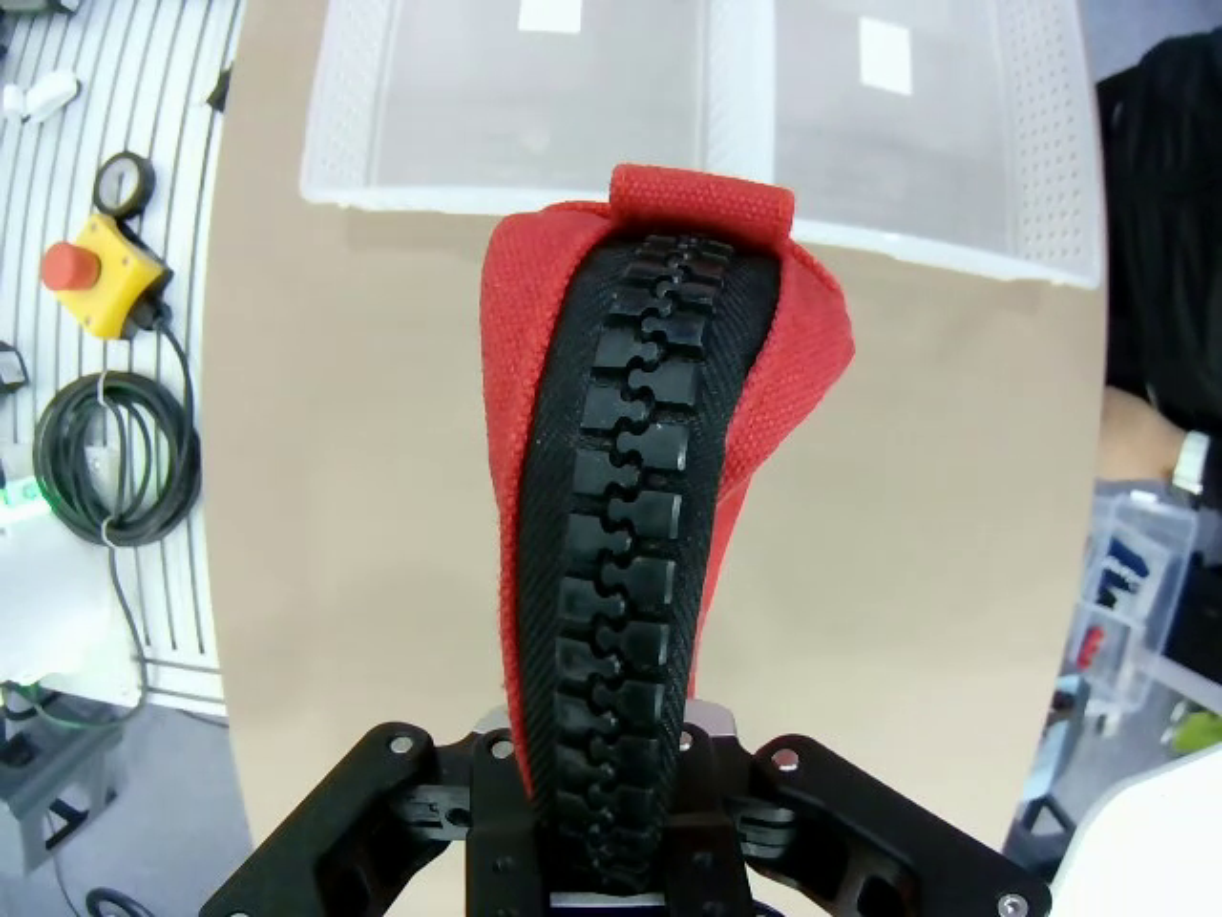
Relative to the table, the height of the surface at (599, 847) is 0.313 m.
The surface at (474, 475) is 0.000 m above the table.
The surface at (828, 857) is 0.306 m above the table.
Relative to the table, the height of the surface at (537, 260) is 0.291 m.
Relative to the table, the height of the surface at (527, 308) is 0.297 m.
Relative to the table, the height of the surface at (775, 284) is 0.293 m.
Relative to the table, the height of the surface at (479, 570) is 0.000 m.
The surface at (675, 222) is 0.286 m above the table.
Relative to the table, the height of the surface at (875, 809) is 0.308 m.
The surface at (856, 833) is 0.310 m above the table.
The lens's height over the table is 0.383 m.
